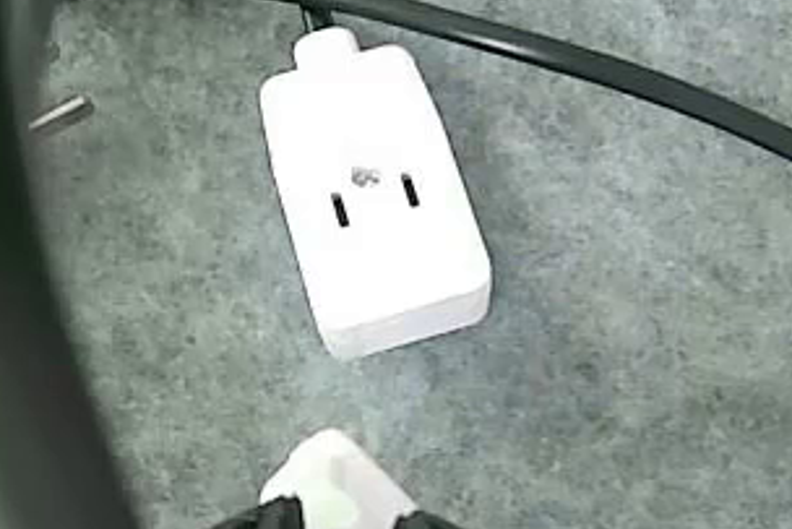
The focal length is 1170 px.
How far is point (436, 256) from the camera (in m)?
0.191
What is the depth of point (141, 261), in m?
0.213
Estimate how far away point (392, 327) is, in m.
0.192
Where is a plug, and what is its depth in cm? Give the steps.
Position in the image: (384, 228)
Edges: (327, 30), (415, 339)
Size in pixels = sqrt((415 - 327)**2 + (339 - 30)**2) = 321 px
True size ~ 5.7 cm
Distance from the camera = focal length * true size / size in pixels = 1170 * 5.7 / 321 = 20.8 cm
